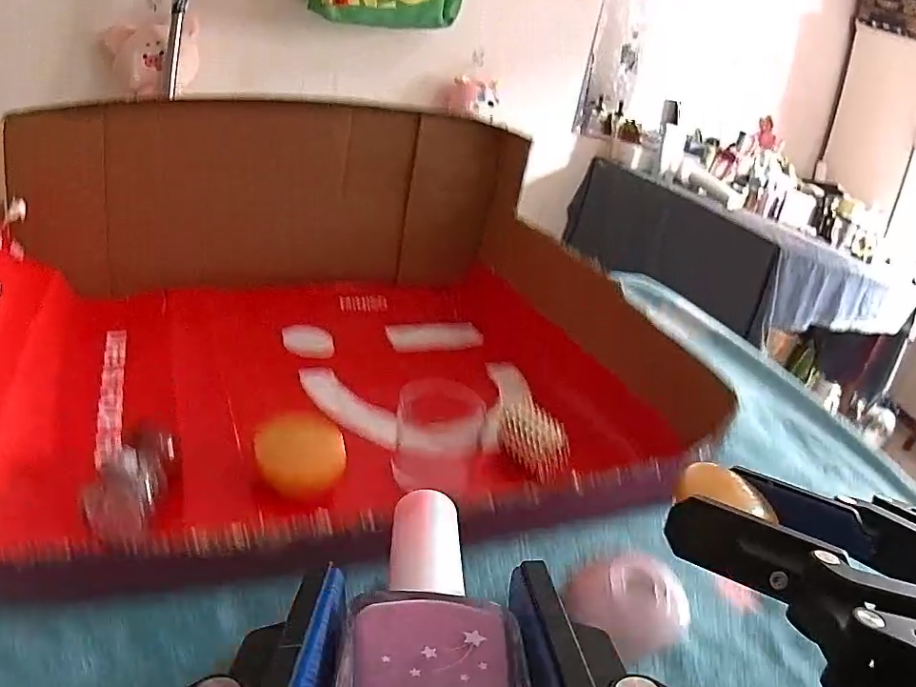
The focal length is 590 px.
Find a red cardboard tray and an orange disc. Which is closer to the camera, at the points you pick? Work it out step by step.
Red cardboard tray: at (239, 565), depth: about 18.2 cm
Orange disc: at (298, 455), depth: about 23.5 cm
Comparison: 18.2 < 23.5
Closer: red cardboard tray
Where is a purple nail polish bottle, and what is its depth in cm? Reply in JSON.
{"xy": [429, 679], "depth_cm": 9.2}
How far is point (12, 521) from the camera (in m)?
0.19
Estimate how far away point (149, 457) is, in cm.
20.9
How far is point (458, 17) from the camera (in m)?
1.13
